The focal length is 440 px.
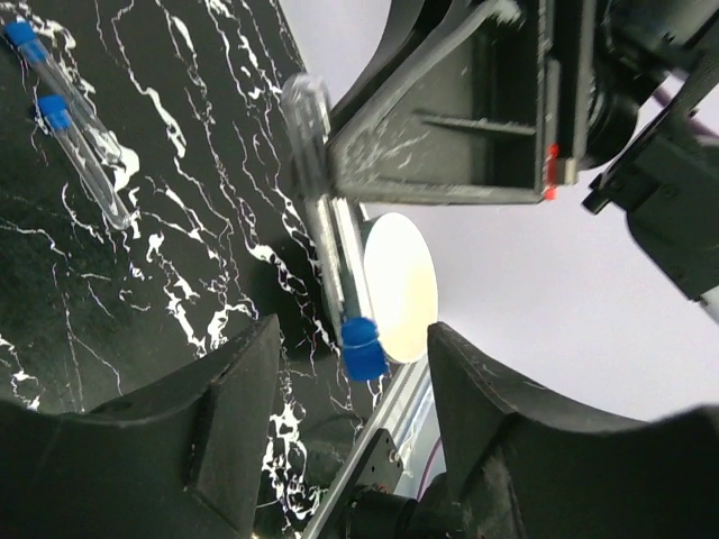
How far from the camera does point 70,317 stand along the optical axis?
0.843 ft

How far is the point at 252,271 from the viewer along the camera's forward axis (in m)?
0.380

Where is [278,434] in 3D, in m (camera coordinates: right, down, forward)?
(-0.073, 0.141, 0.383)

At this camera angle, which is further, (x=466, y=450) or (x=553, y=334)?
(x=553, y=334)

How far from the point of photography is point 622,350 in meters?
0.574

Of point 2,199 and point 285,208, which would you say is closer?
point 2,199

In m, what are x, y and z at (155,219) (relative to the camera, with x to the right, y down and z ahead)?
(-0.146, -0.039, 0.310)

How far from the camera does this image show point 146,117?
31.4cm

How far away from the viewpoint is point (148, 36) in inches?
12.73

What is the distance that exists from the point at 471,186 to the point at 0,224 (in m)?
0.249

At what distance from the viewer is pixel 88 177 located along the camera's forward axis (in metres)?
0.274

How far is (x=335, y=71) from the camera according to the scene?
0.526 m

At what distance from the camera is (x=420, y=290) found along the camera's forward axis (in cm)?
49.6

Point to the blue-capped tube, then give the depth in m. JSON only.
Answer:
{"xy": [334, 253], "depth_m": 0.125}

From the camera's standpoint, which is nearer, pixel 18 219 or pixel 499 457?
pixel 499 457

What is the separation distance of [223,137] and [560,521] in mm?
374

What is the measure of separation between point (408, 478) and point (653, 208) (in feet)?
1.528

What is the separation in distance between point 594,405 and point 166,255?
2.020 ft
